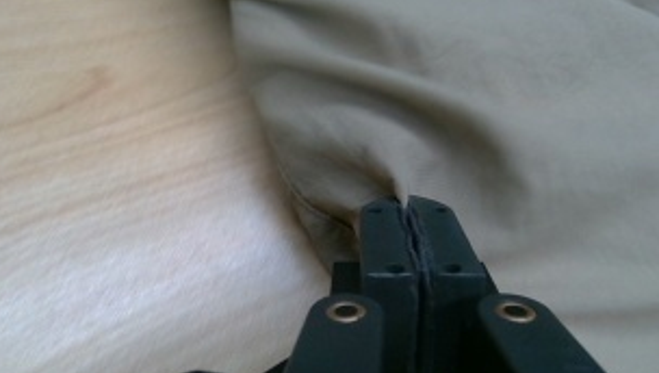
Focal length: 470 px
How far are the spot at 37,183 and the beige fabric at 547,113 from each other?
The distance is about 166 mm.
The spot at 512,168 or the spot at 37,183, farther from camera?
The spot at 512,168 is further away.
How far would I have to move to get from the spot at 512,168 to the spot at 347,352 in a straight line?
I get 111 mm.
